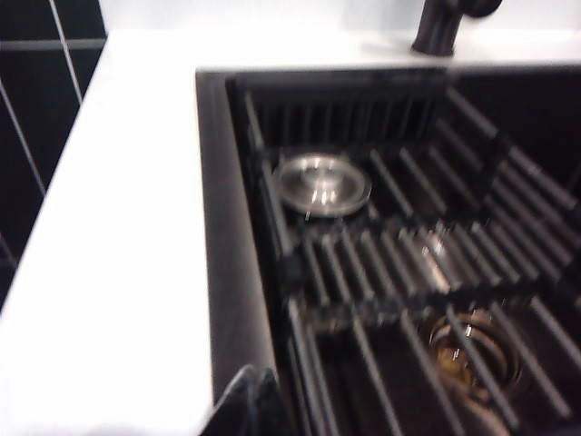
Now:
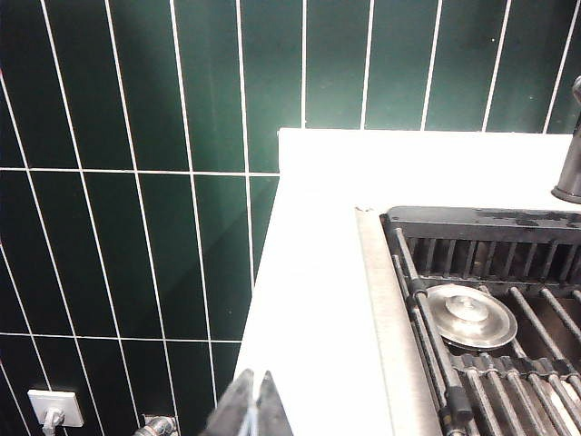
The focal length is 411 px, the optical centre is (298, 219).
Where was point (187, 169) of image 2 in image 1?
out of view
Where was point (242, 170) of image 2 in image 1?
[57, 38]
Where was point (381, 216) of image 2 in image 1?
[228, 83]
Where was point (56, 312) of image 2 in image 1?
out of view
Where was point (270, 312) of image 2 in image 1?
[70, 203]
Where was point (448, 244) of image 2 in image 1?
[305, 110]
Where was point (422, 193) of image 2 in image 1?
[278, 55]
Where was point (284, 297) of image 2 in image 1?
[92, 183]
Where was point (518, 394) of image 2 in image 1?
[369, 253]
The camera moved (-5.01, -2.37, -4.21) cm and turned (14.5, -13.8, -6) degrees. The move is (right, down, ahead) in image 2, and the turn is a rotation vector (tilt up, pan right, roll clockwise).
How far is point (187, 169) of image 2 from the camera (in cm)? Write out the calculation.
Same point in image 1: out of view, so can't triangulate
Depth ~ 57.2 cm
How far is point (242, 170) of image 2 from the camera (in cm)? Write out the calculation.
Same point in image 1: (57, 38)
Lens distortion: small
With the camera's turn undone = (57, 38) rotated by (-14.5, 13.8, 6) degrees = (199, 148)
Disparity in x = 199 - 242 = -43 px
Pixels from centre = 199 - 298 = -99 px
Depth = (focal length * move right - pixels from centre * move ahead) / disparity = (411 * (-5.01) - (-99) * (-4.21)) / (-43) = (-2059.11 - 416.79) / (-43) = -2475.9 / (-43) = 57.6 cm
